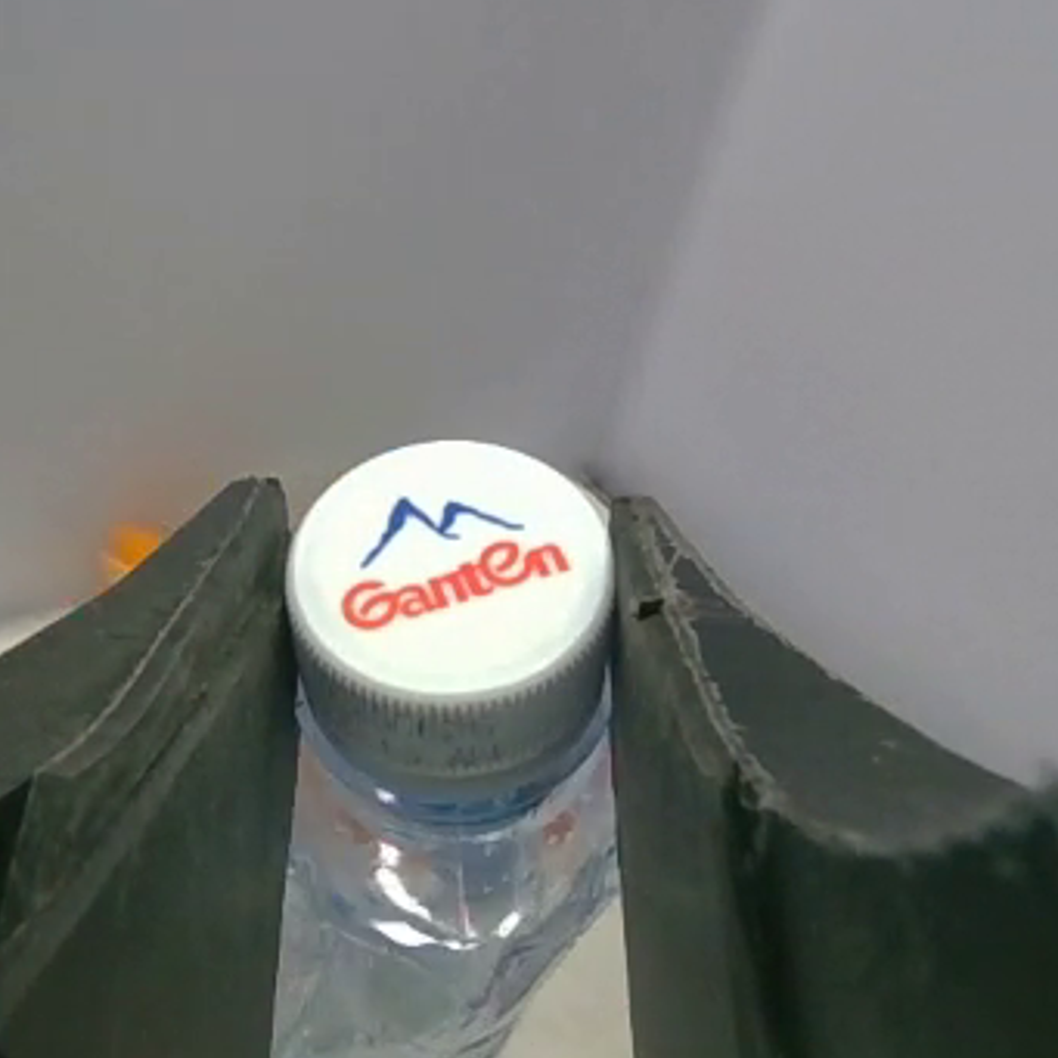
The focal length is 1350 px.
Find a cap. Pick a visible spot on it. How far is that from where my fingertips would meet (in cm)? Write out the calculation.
Where the fingertips would meet: at (452, 517), depth ~ 14.9 cm
Cap: at (445, 556), depth ~ 11.9 cm
Ahead = object depth - fingertip depth = 11.9 - 14.9 = -3.0 cm
Right of the fingertips ~ 0.0 cm
Down from the fingertips ~ 0.0 cm
Distance = sqrt(ahead**2 + right**2 + down**2) = sqrt((-3.0)**2 + 0.0**2 + 0.0**2) = 3.0 cm
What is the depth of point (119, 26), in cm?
67.5
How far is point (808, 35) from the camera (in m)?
0.967
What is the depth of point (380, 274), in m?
0.890
